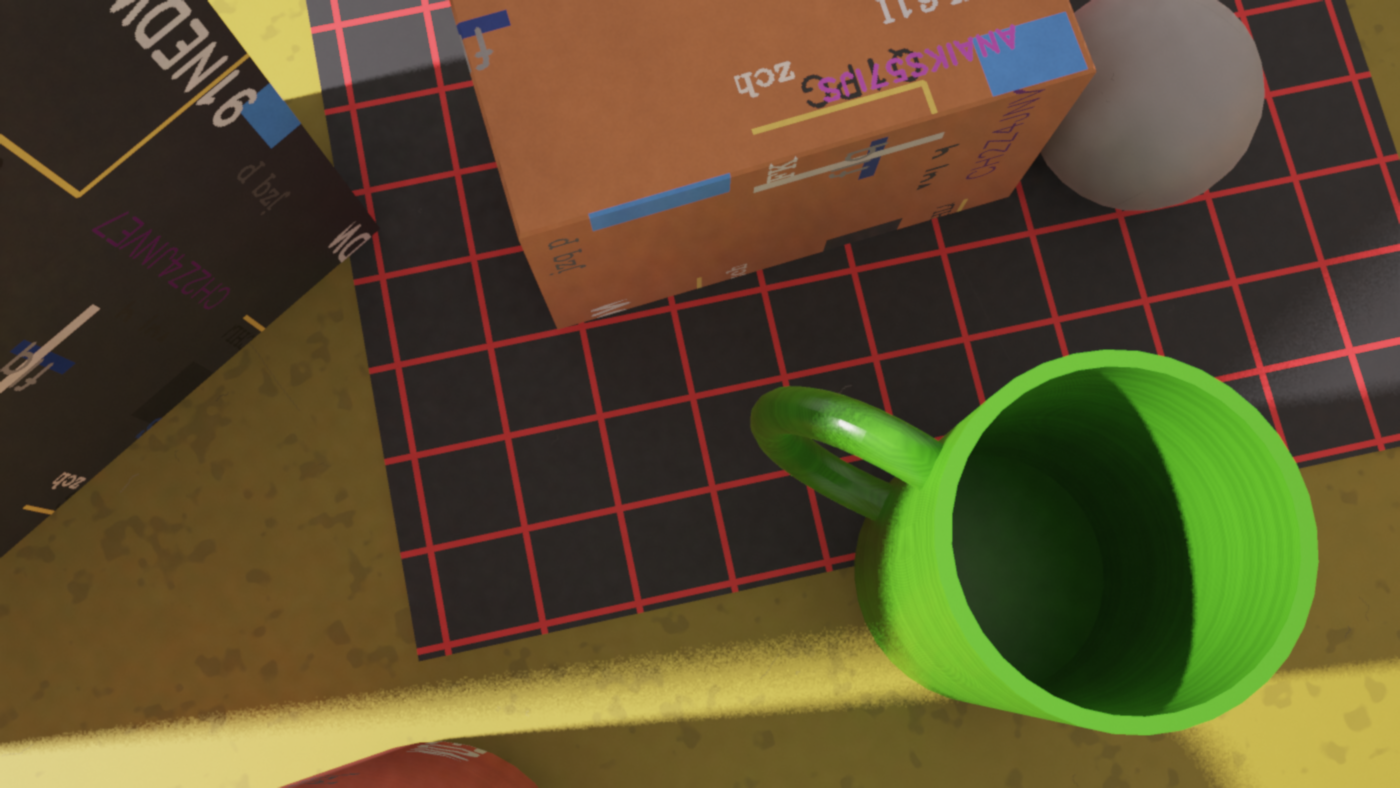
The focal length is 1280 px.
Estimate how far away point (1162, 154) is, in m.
0.31
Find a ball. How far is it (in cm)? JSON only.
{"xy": [1158, 103], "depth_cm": 30.2}
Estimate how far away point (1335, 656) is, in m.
0.33
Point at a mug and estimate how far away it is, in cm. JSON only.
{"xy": [1072, 540], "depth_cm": 33.1}
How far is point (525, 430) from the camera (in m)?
0.34
